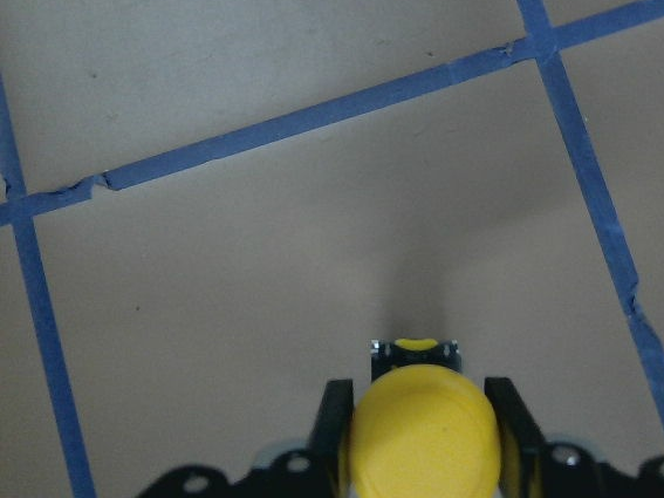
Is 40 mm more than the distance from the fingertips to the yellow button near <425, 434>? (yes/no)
yes

